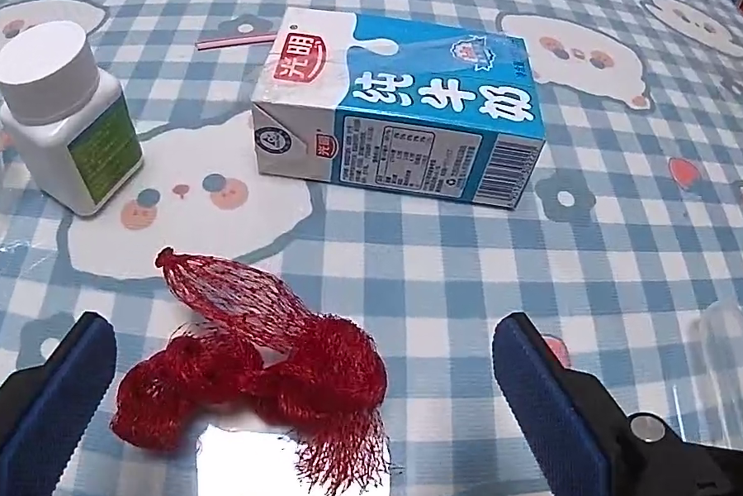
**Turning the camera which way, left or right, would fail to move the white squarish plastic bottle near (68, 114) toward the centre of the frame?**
right

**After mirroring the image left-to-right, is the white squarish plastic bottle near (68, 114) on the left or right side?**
right

